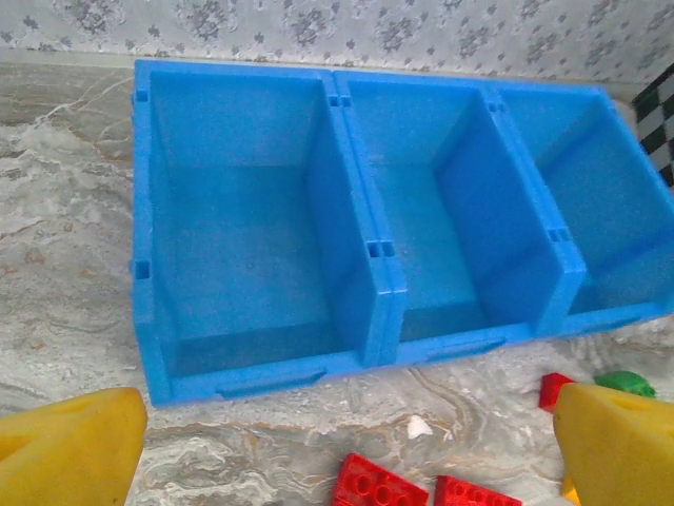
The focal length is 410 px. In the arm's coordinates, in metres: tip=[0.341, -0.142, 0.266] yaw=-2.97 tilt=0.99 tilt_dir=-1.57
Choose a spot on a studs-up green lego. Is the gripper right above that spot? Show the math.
Studs-up green lego: at (628, 382)
Going straight down, the gripper lands at: (263, 466)
Error right in the image ~ 0.328 m
Error up in the image ~ 0.073 m
Image right, in the arm's axes = (cos(yaw), sin(yaw)) = (cos(-2.97), sin(-2.97)) = (-0.985, -0.171)
Image up, in the arm's axes = (-sin(yaw), cos(yaw)) = (0.171, -0.985)
Move = error right * image right + error up * image up = 0.328 * (-0.985, -0.171) + 0.073 * (0.171, -0.985) = (-0.311, -0.128) m
New position = tip + move = (0.341, -0.142) + (-0.311, -0.128) = (0.030, -0.270) m
Distance to move = sqrt((-0.311)**2 + (-0.128)**2) = 0.336 m
Lined up (within 0.02 m)? 0.336 >= 0.02, so no
